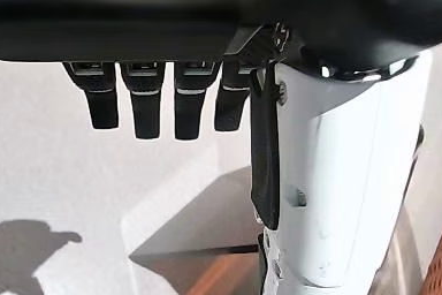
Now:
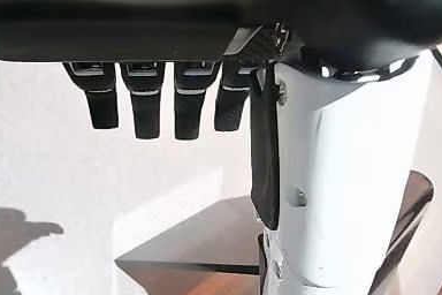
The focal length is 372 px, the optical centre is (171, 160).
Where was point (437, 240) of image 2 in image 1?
[439, 167]
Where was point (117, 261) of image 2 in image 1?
[131, 256]
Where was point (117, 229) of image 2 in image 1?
[126, 226]
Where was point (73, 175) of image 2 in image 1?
[71, 183]
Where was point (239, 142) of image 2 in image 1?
hidden
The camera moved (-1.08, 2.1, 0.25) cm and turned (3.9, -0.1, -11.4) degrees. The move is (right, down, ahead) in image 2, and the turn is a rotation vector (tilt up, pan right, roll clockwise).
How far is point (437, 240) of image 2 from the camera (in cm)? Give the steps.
In image 1: (439, 167)
Lens distortion: small
With the camera's turn undone = (439, 167) rotated by (-3.9, 0.1, 11.4) degrees = (433, 246)
Disparity in y = 246 - 240 = 6 px, too small to triangulate
Depth by eye ≈ 120.8 cm
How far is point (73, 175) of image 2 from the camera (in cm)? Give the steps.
In image 1: (71, 183)
Lens distortion: small
With the camera's turn undone = (71, 183) rotated by (-3.9, 0.1, 11.4) degrees = (66, 188)
Disparity in y = 188 - 175 = 13 px
Pixels from centre = 188 - 160 = 28 px
Depth = (focal length * move down - pixels from centre * move ahead) / disparity = (372 * 2.1 - 28 * 0.25) / 13 = (781.2 - 7) / 13 = 774.2 / 13 = 59.6 cm
